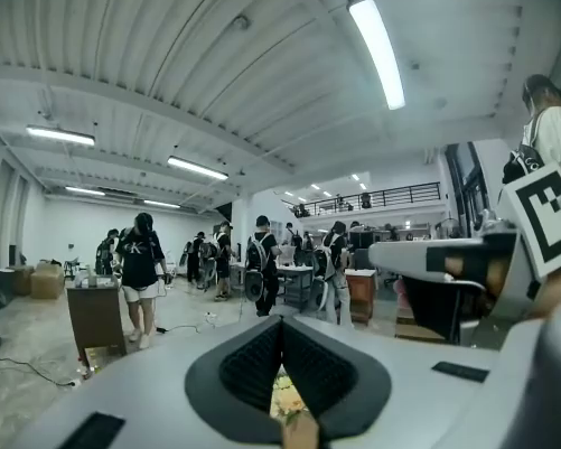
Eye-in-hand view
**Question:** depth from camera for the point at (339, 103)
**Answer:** I'd say 182.7 centimeters.

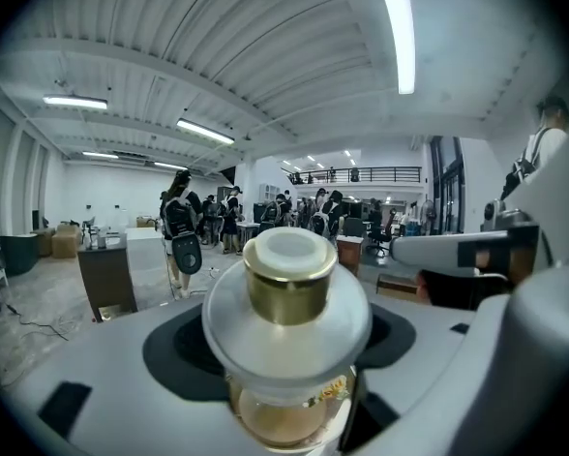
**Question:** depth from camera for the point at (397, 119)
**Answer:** I'd say 176.4 centimeters.

